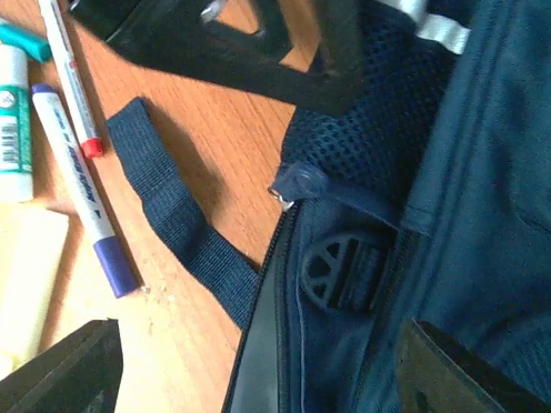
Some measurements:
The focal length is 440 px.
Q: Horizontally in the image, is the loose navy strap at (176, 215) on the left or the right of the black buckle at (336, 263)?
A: left
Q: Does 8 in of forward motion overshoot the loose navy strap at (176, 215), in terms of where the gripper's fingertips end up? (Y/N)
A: Y
